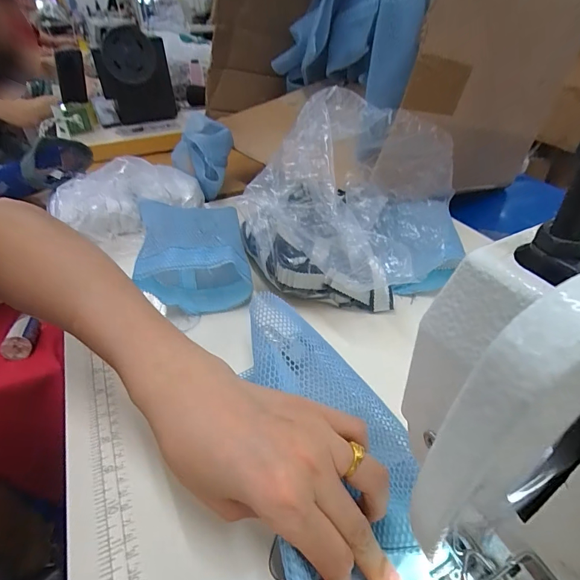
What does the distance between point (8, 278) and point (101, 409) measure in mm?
127

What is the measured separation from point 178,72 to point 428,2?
3.378 feet

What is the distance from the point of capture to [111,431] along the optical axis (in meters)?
0.298

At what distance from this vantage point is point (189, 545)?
0.776 feet

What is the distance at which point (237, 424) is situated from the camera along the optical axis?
0.641ft

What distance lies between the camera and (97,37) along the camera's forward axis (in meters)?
0.847

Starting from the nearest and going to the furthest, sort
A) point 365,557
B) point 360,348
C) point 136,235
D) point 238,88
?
point 365,557, point 360,348, point 136,235, point 238,88

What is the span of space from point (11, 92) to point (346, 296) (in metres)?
1.226

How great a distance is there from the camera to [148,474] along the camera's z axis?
271 mm

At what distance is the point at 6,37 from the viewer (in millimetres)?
1016

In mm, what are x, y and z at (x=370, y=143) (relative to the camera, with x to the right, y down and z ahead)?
(80, -146, 368)

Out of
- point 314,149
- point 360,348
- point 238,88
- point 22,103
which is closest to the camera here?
point 314,149

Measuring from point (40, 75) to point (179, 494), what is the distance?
1.327 metres

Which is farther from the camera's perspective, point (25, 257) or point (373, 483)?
point (25, 257)

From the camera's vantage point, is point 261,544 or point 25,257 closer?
point 261,544

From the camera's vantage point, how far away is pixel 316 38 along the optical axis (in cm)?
51.8

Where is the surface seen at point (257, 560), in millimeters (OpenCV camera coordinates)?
(-20, 166, 228)

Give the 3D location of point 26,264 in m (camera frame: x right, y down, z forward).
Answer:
(-0.183, -0.017, 0.257)

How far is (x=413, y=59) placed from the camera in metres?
0.390

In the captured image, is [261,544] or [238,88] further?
[238,88]

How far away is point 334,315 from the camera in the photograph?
1.322ft

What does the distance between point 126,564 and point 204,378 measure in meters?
0.129

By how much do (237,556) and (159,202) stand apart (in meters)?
0.419
